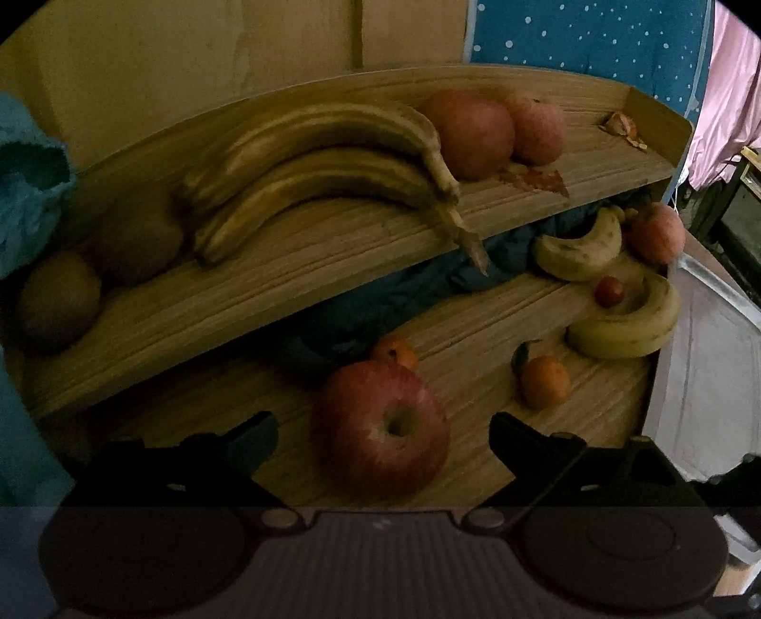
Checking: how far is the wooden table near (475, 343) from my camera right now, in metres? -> 0.234 metres
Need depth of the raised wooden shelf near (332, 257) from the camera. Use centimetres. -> 18.3 centimetres
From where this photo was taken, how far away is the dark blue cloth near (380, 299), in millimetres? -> 195 millimetres
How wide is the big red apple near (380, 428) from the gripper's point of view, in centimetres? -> 6.8 centimetres
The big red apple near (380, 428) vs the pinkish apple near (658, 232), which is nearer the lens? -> the big red apple
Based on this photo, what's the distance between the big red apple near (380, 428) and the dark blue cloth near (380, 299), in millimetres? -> 75 millimetres
